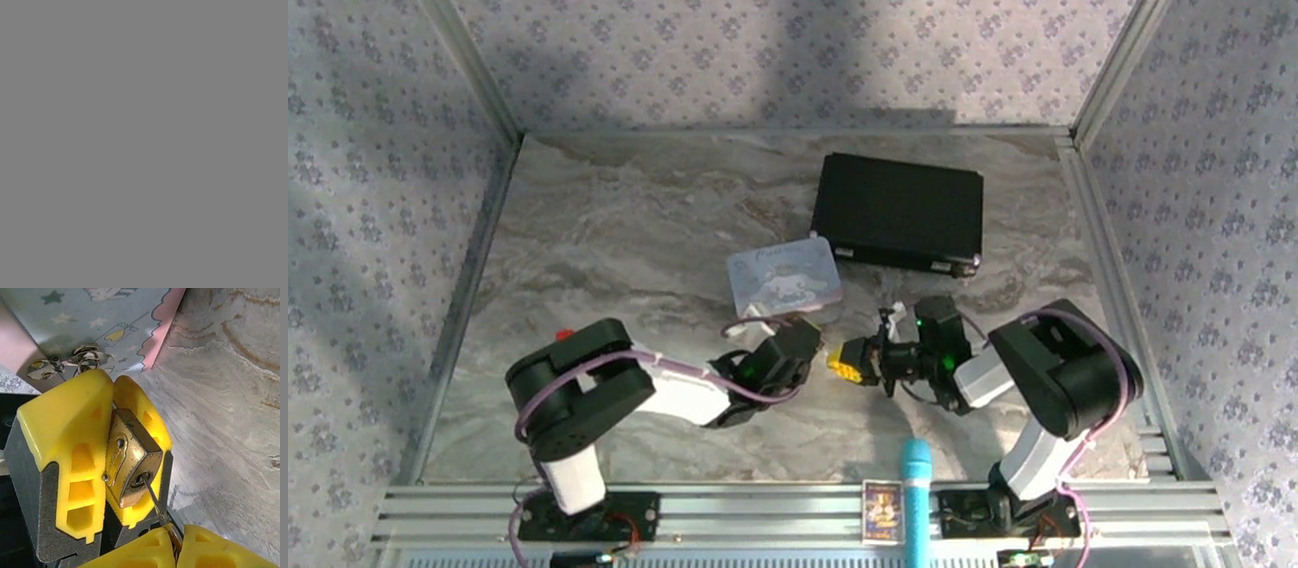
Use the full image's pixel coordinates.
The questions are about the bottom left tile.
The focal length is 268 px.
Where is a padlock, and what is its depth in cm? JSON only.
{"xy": [127, 456], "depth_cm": 9.5}
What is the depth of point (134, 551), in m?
0.073
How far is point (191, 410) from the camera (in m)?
0.153
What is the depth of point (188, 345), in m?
0.123
